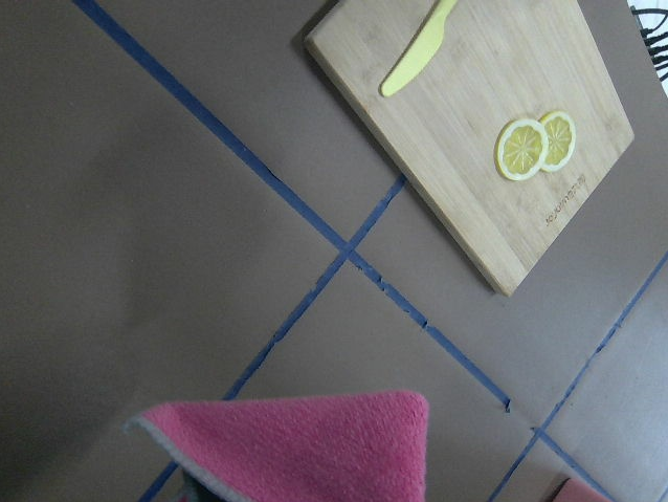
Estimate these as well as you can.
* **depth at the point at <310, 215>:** 413 mm
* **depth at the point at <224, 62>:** 355 mm
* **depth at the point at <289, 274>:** 417 mm
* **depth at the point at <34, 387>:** 348 mm
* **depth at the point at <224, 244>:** 386 mm
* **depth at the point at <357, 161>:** 421 mm
